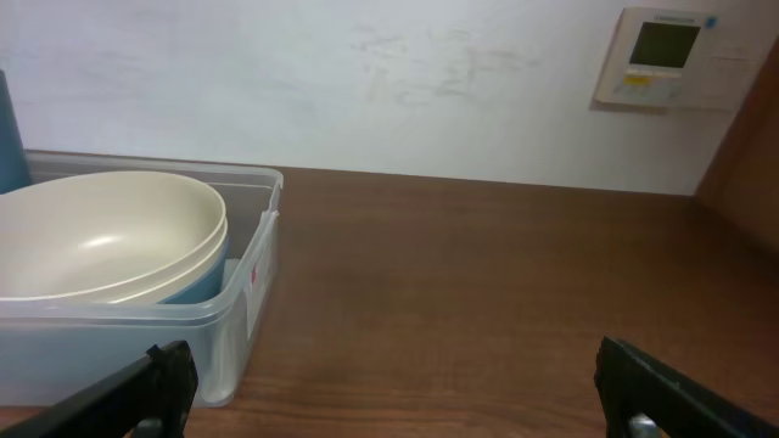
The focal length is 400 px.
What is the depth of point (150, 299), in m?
0.237
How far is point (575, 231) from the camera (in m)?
0.526
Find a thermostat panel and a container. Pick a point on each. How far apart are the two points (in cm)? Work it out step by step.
Thermostat panel: pixel (663, 55), depth ≈ 54.6 cm
Container: pixel (123, 347), depth ≈ 21.7 cm
Difference in the image plane ≈ 61.1 cm
Depth difference = 54.6 − 21.7 = 32.9 cm
Total distance = √(difference in the image plane² + depth difference²) = √(61.1² + 32.9²) = 69.4 cm
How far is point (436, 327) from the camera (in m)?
0.347
